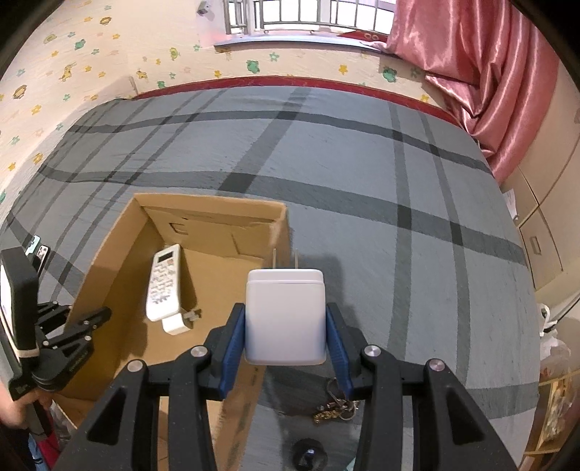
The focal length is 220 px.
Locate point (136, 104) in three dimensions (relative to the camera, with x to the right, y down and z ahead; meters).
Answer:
(-0.734, -0.723, 0.729)

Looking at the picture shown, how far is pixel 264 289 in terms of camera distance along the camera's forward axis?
0.11 metres

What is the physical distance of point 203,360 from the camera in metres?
0.07

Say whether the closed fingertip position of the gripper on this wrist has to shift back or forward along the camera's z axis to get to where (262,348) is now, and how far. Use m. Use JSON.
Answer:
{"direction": "back", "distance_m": 0.031}

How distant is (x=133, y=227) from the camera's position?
0.25 metres

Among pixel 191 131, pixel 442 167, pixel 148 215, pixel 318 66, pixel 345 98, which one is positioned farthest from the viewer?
pixel 318 66

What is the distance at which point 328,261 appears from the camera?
0.31 metres

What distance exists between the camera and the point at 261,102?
585 mm

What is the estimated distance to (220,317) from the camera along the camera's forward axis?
10.56 inches

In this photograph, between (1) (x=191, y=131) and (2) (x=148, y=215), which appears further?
(1) (x=191, y=131)

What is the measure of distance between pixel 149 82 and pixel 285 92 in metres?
1.21

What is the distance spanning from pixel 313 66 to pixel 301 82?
13.2 centimetres

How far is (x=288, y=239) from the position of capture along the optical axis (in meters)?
0.23

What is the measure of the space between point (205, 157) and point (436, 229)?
0.50m

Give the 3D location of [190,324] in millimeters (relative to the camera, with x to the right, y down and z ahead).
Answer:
(-123, 95, 260)

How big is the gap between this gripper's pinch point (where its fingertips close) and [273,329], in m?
0.03

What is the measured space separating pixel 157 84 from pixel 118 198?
4.164 feet

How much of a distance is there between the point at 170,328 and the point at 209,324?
52 millimetres

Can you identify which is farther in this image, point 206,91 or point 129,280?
point 206,91

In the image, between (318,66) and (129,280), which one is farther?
(318,66)

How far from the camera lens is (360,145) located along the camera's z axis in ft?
1.50

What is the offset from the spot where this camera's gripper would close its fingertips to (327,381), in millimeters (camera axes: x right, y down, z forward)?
(47, 113, 94)

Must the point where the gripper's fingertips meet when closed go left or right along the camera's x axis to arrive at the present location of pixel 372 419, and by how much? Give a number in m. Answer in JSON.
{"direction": "right", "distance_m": 0.022}

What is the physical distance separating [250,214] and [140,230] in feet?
0.56

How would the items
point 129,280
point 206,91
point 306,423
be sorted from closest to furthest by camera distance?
point 306,423 → point 129,280 → point 206,91

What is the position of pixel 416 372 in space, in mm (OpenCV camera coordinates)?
(49, 45, 64)

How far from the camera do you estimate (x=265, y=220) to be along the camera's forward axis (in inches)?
8.98
